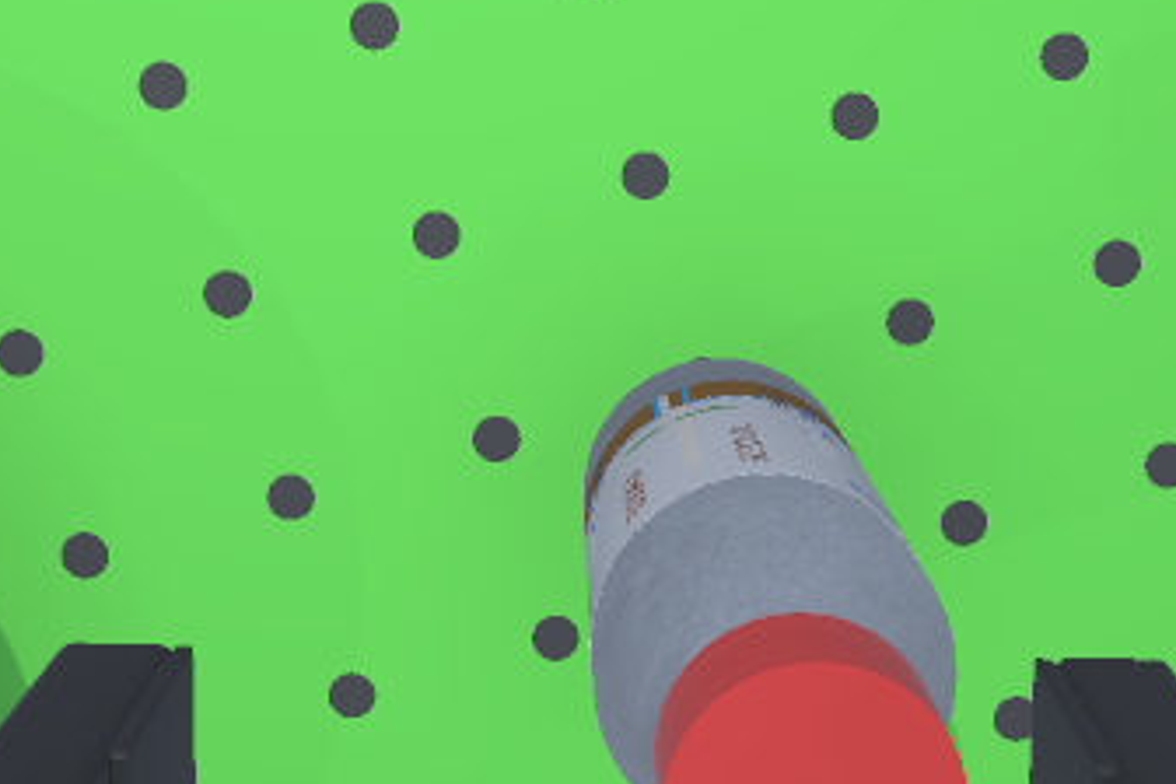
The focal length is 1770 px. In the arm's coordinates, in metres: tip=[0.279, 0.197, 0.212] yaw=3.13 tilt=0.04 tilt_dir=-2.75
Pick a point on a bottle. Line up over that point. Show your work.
Bottle: pixel (771, 663)
Going straight down, the gripper lands at: (588, 415)
Offset right in the image ≈ 0.016 m
Offset up in the image ≈ 0.002 m
Image right, in the arm's axes = (cos(yaw), sin(yaw)) = (cos(3.13), sin(3.13)) = (-1.000, 0.012)
Image up, in the arm's axes = (-sin(yaw), cos(yaw)) = (-0.012, -1.000)
Move = offset right × image right + offset up × image up = 0.016 × (-1.000, 0.012) + 0.002 × (-0.012, -1.000) = (-0.016, -0.002) m
Target = tip + move = (0.279, 0.197) + (-0.016, -0.002) = (0.263, 0.195) m
Distance to move = √((-0.016)² + (-0.002)²) = 0.016 m
Lined up before moving (within 0.02 m)? 0.016 < 0.02, so yes
